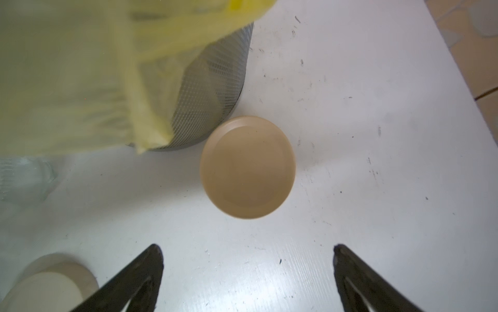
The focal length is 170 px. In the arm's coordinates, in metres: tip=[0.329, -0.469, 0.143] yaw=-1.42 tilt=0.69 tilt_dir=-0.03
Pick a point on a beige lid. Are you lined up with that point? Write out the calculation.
Beige lid: pixel (248, 160)
Going straight down, the gripper lands at: (234, 222)
Offset right in the picture ≈ 0.006 m
Offset up in the picture ≈ 0.057 m
Picture right, in the arm's axes = (cos(yaw), sin(yaw)) = (cos(-1.42), sin(-1.42)) = (0.150, -0.989)
Picture up, in the arm's axes = (-sin(yaw), cos(yaw)) = (0.989, 0.150)
Move = offset right · picture right + offset up · picture up = 0.006 · (0.150, -0.989) + 0.057 · (0.989, 0.150) = (0.057, 0.003) m
Goal = tip + move = (0.329, -0.469) + (0.057, 0.003) = (0.386, -0.466) m
Length of the move = √(0.057² + 0.003²) = 0.057 m
Lined up (within 0.02 m)? 0.057 ≥ 0.02, so no
